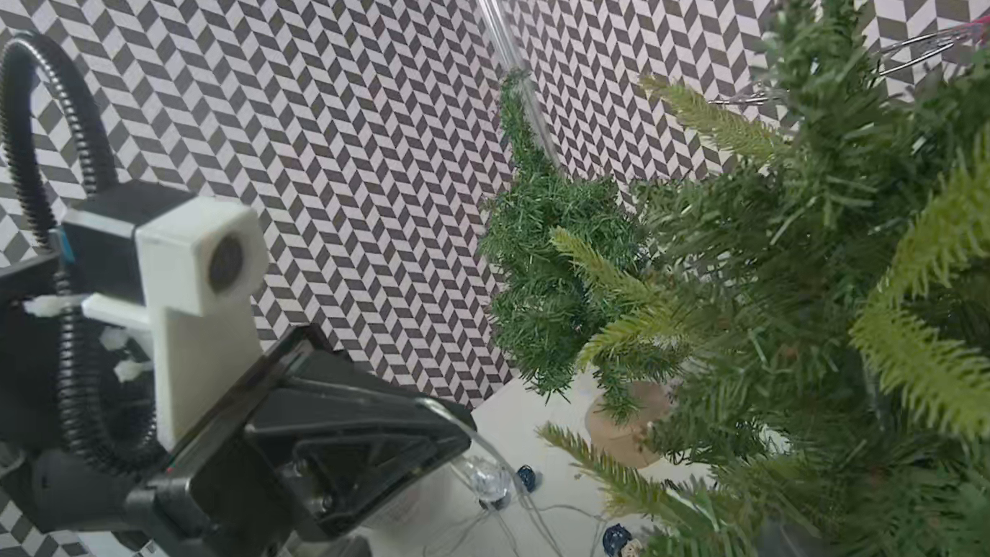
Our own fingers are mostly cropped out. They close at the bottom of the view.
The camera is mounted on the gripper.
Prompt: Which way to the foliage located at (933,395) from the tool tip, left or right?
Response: right

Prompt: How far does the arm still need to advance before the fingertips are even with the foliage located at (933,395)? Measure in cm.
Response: approx. 4 cm

